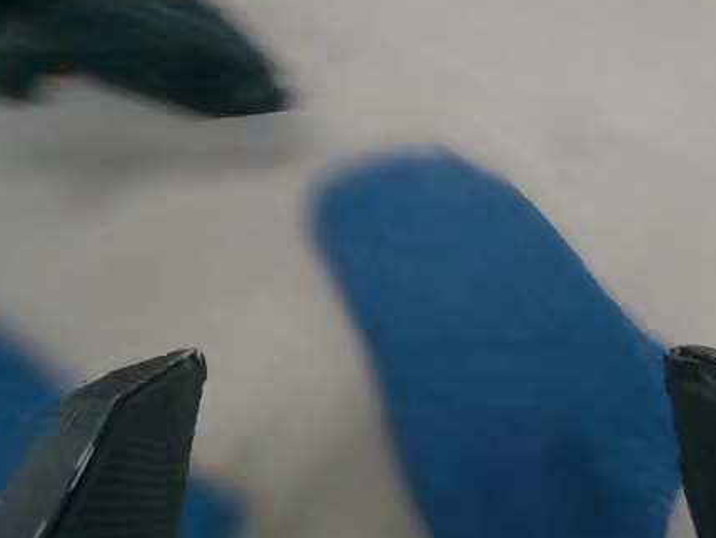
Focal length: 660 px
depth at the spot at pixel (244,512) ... 144 mm
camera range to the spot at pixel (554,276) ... 195 mm
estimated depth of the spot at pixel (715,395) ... 84 mm
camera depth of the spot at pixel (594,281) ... 192 mm
